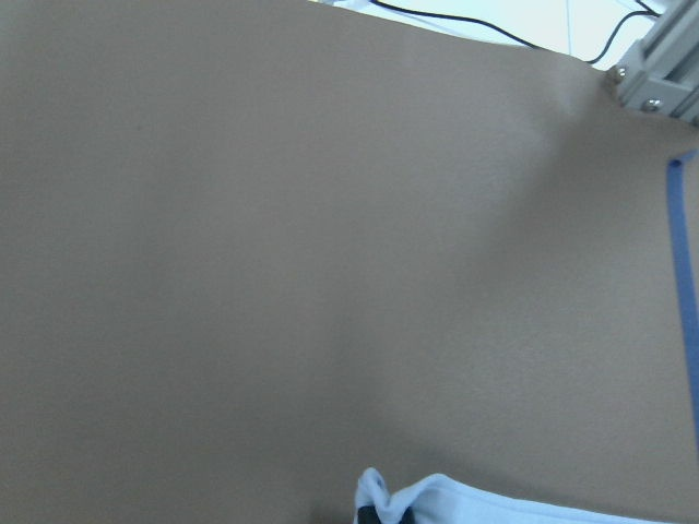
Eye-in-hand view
Question: The surface at [489, 153] — depth? Roughly is fine.
Answer: approx. 11 inches

Question: Looking at this photo, what's the depth of the surface at [335, 347]? Roughly is fine.
Answer: approx. 8 inches

Question: What depth does the camera see the surface at [154, 171] at? Roughly is fine.
Answer: approx. 9 inches

Question: Q: distance between the surface at [448, 242] and the surface at [335, 347]? Roughly is fine.
Answer: approx. 3 inches

Question: I need the actual distance from the surface at [489, 153] to the surface at [131, 492], not the on-screen one. Roughly is fine.
Answer: approx. 9 inches

